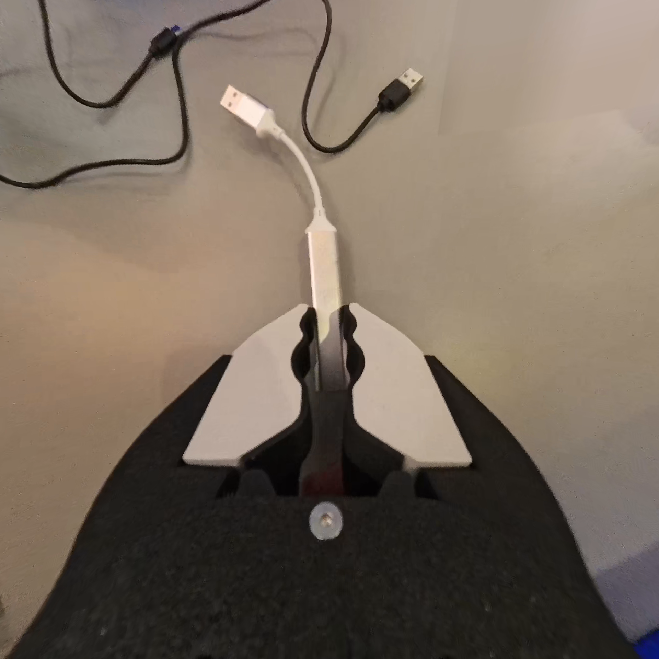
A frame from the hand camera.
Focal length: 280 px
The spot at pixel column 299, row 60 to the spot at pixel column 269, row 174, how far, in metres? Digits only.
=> 0.089
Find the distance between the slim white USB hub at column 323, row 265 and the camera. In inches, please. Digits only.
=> 5.7
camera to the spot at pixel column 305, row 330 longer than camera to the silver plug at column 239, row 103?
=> No
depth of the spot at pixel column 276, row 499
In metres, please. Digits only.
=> 0.052
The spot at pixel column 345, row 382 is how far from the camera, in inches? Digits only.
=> 5.4
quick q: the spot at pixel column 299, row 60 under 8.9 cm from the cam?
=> No
